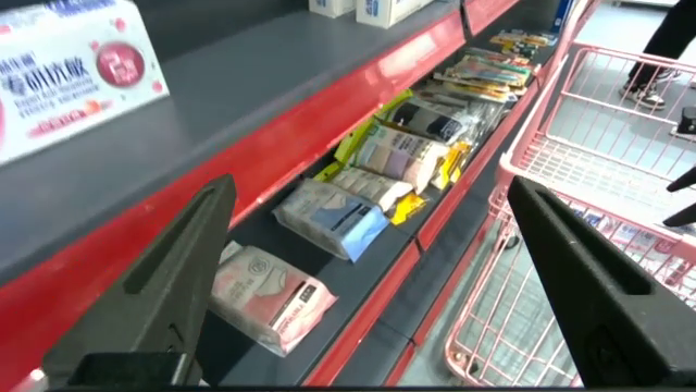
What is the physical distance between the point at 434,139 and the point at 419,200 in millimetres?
146

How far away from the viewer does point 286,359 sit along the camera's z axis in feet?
1.770

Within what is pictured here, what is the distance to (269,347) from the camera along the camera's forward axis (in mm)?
549

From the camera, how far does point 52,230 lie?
0.526 feet

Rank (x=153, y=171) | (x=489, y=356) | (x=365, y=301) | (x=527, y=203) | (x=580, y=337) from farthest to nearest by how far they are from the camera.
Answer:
(x=489, y=356)
(x=365, y=301)
(x=153, y=171)
(x=527, y=203)
(x=580, y=337)

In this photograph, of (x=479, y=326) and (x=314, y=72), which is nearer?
(x=314, y=72)

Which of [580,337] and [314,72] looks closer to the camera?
[580,337]

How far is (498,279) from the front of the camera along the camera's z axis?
3.945 ft

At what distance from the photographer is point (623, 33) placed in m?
2.816

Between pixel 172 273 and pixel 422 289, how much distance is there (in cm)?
104.8

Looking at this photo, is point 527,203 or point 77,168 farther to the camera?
point 77,168

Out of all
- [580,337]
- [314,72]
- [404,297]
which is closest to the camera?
[580,337]

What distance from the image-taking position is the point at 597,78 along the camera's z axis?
2.163m

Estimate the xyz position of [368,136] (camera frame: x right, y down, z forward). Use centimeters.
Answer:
(4.8, -16.0, 84.5)

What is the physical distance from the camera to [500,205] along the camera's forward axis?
1.892 feet

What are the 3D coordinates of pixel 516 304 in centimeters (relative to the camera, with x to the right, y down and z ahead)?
(54.1, 32.0, 114.6)

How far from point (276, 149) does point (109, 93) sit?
0.110m

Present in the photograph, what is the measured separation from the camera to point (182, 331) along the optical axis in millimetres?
88

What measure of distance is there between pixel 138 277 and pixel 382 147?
75.3cm

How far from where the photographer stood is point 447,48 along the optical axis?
393 mm

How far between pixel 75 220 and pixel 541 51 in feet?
4.984

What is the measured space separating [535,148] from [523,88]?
40.5cm

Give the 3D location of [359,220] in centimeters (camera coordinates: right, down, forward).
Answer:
(2.2, 3.0, 67.1)
